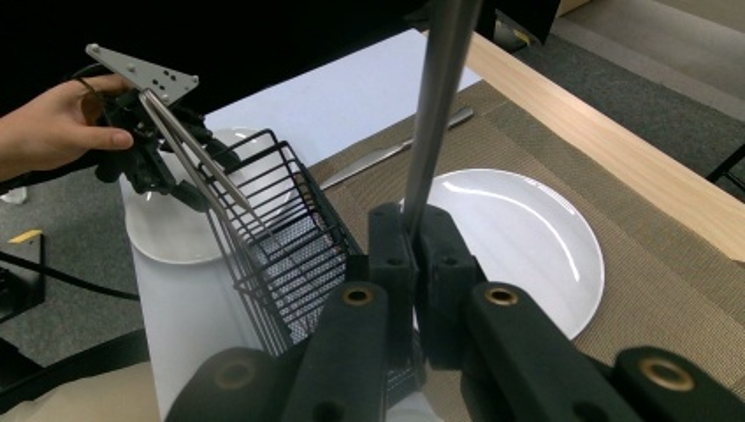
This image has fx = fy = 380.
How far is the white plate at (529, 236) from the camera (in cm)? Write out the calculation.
Real span ≈ 18.5 cm
Opposite edges: (442, 176), (601, 293)
Span in the image = √((601 - 442)² + (293 - 176)²) = 197 px
Distance = focal length × real span / span in the image = 380 × 18.5 / 197 = 35.7 cm
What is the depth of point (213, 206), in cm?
30.8
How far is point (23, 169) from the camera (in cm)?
36.0
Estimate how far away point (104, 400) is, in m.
0.412
